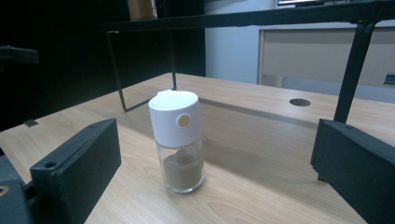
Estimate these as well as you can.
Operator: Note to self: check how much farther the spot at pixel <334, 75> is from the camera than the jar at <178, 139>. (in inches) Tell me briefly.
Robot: It's 48.5 inches farther away.
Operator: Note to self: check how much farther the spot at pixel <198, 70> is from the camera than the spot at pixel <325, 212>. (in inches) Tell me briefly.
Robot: It's 57.2 inches farther away.
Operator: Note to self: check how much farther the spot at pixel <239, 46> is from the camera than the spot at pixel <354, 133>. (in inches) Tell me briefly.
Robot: It's 67.3 inches farther away.
